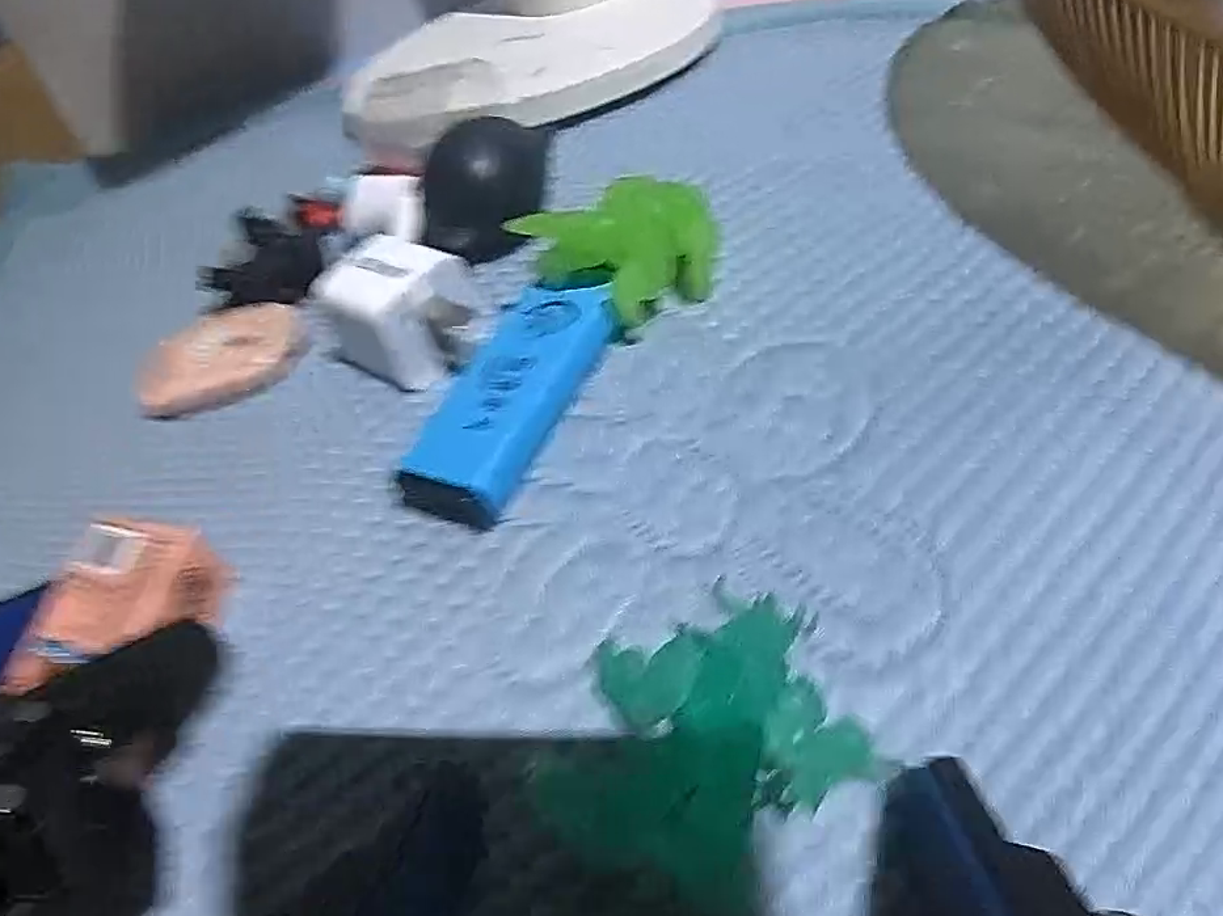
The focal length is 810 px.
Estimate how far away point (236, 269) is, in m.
0.221
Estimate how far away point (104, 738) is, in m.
0.122
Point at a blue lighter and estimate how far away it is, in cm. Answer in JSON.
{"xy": [506, 402], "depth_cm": 16.8}
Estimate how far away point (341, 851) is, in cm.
13.5
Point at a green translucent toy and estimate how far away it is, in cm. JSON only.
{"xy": [732, 734], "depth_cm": 12.9}
